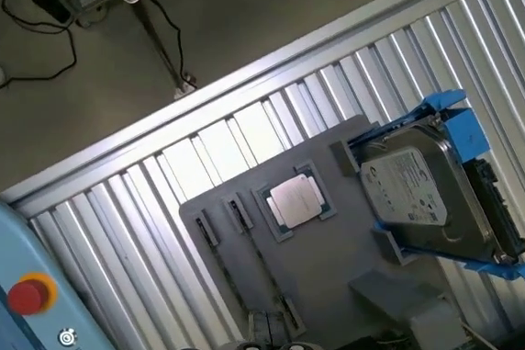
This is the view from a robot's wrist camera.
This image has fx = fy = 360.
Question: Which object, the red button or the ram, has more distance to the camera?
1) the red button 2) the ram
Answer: 2

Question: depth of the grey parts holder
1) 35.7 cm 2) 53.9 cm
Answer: 1

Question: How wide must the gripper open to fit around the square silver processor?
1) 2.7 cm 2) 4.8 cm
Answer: 2

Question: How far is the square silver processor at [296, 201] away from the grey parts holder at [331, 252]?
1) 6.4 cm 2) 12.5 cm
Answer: 1

